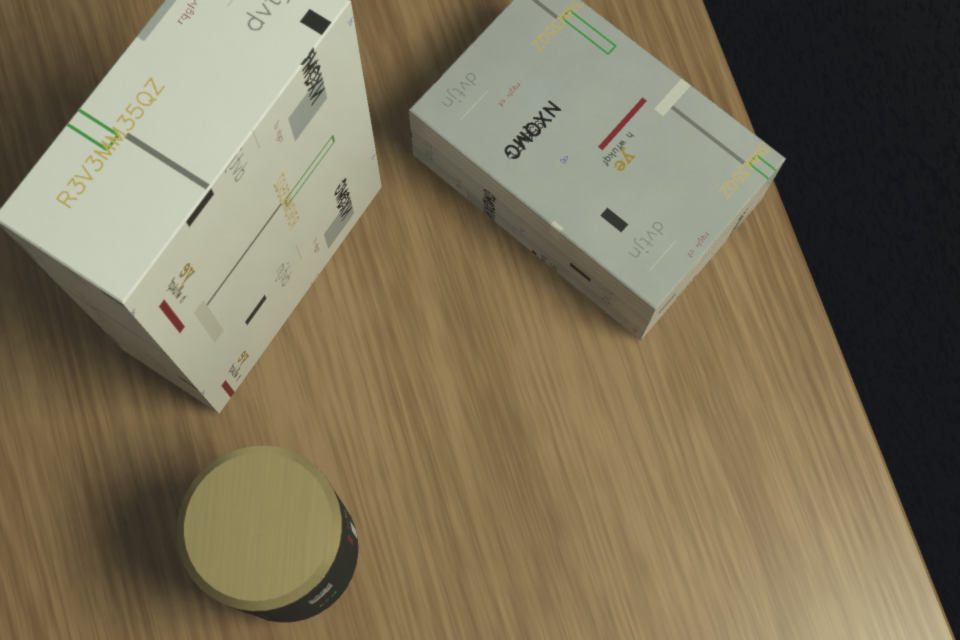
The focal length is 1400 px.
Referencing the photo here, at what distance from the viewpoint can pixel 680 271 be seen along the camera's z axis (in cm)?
70.5

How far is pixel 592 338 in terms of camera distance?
0.76 metres

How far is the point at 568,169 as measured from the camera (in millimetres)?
718

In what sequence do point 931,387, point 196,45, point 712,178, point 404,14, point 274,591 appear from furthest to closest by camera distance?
point 931,387, point 404,14, point 712,178, point 274,591, point 196,45

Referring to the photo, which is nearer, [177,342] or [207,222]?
[207,222]

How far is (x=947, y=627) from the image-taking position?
2.373 feet

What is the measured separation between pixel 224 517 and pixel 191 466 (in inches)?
4.85

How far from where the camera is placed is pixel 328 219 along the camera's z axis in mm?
725

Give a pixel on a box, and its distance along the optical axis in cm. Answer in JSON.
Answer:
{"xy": [206, 183], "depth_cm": 55.1}

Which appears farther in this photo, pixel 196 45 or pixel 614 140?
pixel 614 140

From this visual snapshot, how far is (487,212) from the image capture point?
30.45 inches

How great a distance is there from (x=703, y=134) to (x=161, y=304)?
302mm

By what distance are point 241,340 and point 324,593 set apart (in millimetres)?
136

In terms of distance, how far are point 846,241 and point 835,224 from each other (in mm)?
20

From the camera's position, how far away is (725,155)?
0.72 metres

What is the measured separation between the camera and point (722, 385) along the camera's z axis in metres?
0.76

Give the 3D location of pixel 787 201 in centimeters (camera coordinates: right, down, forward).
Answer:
(27.4, -10.5, 124.4)

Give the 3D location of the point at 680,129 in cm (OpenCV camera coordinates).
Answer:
(10.4, -9.9, 72.5)
